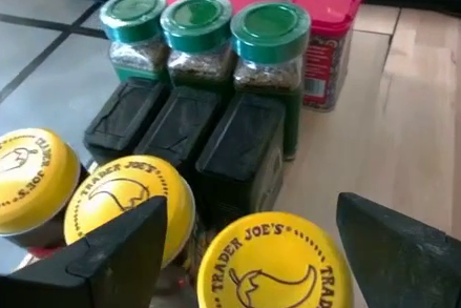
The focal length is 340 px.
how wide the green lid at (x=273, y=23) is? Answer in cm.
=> 4.2 cm
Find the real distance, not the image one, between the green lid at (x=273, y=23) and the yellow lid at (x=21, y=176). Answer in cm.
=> 14.8 cm
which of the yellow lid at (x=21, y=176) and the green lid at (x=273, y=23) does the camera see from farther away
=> the green lid
